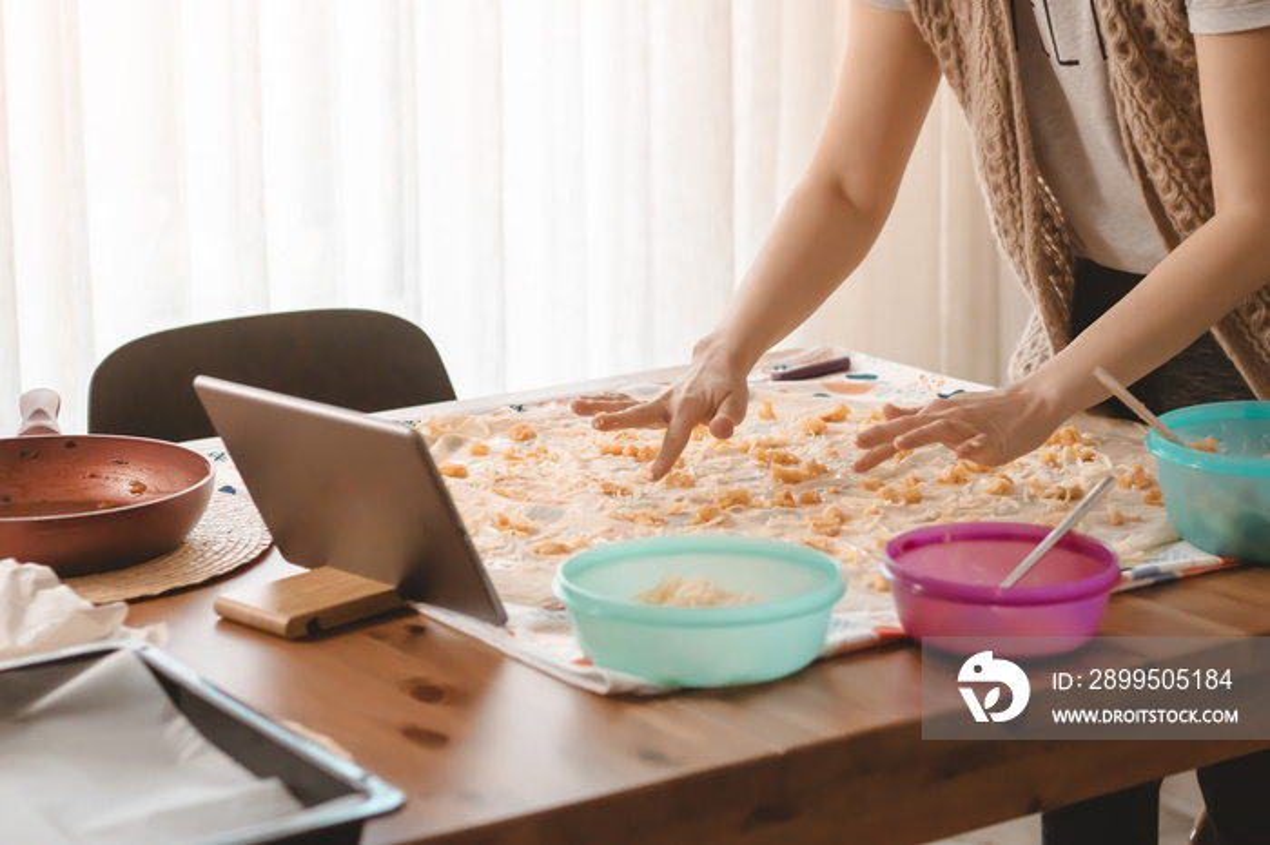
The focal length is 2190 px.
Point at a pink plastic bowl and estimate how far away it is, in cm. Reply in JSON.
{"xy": [978, 599], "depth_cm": 155.3}
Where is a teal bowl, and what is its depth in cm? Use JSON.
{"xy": [703, 630], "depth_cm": 151.3}
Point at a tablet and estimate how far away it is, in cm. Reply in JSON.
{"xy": [351, 495], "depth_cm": 168.6}
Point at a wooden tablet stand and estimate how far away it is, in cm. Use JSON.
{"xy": [307, 602], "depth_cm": 168.3}
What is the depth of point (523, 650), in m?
1.609
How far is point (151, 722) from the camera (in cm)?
146.2
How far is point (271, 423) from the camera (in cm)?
172.3
